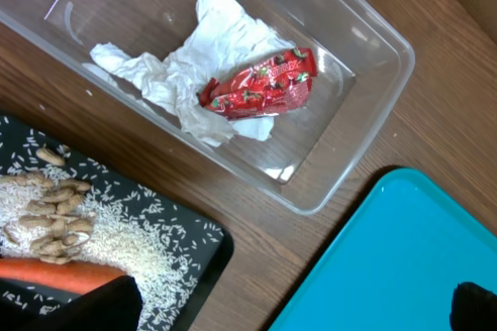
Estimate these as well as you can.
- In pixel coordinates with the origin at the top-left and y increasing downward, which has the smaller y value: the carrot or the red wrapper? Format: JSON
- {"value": "the red wrapper"}
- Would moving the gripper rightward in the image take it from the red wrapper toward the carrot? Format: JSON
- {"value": "no"}
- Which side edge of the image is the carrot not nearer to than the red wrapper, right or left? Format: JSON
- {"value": "right"}
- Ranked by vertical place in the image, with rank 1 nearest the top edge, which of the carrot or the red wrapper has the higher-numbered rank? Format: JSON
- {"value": "the carrot"}
